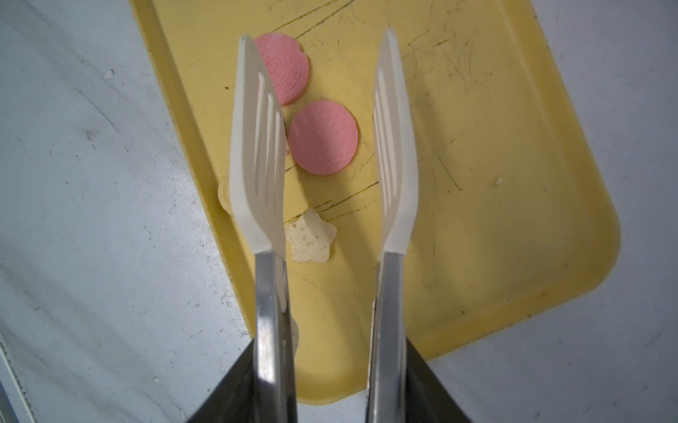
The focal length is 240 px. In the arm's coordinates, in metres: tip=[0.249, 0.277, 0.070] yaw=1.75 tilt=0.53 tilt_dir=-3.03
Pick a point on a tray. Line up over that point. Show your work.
Tray: pixel (514, 244)
Spot straight below the gripper: (327, 304)
Offset right in the picture ≈ 0.116 m
Offset up in the picture ≈ 0.036 m
Picture right, in the arm's axes = (cos(yaw), sin(yaw)) = (cos(1.75), sin(1.75)) = (-0.178, 0.984)
Picture up, in the arm's axes = (-sin(yaw), cos(yaw)) = (-0.984, -0.178)
Move = offset right × picture right + offset up × picture up = 0.116 × (-0.178, 0.984) + 0.036 × (-0.984, -0.178) = (-0.056, 0.108) m
Goal = tip + move = (0.249, 0.277) + (-0.056, 0.108) = (0.193, 0.385) m
Distance to move = √((-0.056)² + 0.108²) = 0.122 m
Lined up before moving (within 0.02 m)? 0.122 ≥ 0.02, so no
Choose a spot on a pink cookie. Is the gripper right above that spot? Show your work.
Pink cookie: pixel (323, 129)
Spot straight below the gripper: (327, 304)
Offset right in the picture ≈ -0.003 m
Offset up in the picture ≈ 0.100 m
Picture right, in the arm's axes = (cos(yaw), sin(yaw)) = (cos(1.75), sin(1.75)) = (-0.178, 0.984)
Picture up, in the arm's axes = (-sin(yaw), cos(yaw)) = (-0.984, -0.178)
Move = offset right × picture right + offset up × picture up = -0.003 × (-0.178, 0.984) + 0.100 × (-0.984, -0.178) = (-0.098, -0.021) m
Goal = tip + move = (0.249, 0.277) + (-0.098, -0.021) = (0.151, 0.256) m
Distance to move = √((-0.098)² + (-0.021)²) = 0.100 m
Lined up (within 0.02 m)? 0.100 ≥ 0.02, so no
